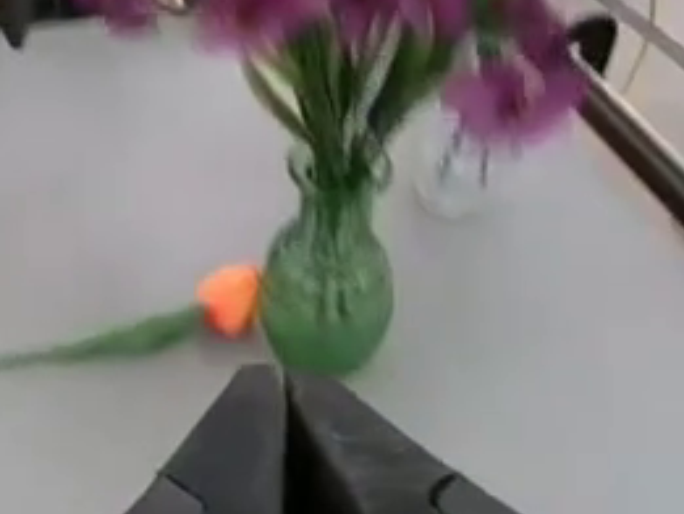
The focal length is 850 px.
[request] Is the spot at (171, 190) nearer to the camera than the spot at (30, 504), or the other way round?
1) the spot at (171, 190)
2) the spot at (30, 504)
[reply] 2
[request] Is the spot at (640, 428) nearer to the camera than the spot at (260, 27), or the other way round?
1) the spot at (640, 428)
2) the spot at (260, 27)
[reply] 2
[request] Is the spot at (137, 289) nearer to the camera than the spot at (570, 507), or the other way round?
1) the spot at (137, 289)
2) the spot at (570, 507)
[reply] 2
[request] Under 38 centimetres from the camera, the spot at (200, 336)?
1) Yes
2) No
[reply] 2
